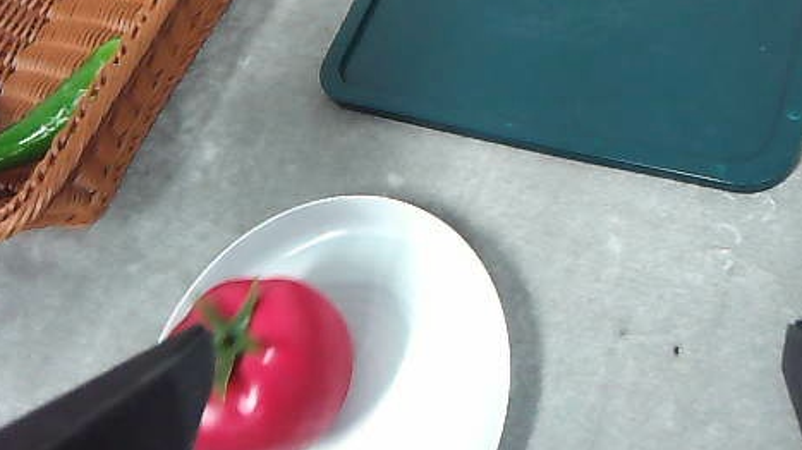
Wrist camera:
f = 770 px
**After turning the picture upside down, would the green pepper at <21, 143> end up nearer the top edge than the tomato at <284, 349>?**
no

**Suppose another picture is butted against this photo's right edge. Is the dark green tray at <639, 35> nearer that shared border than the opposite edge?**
yes

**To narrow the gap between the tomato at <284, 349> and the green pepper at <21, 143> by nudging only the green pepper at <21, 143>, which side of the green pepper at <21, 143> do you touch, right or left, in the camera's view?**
left

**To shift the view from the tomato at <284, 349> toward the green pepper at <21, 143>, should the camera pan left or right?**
left

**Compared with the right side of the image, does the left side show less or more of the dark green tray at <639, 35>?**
less

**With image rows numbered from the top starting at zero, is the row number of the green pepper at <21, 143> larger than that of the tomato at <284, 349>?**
no

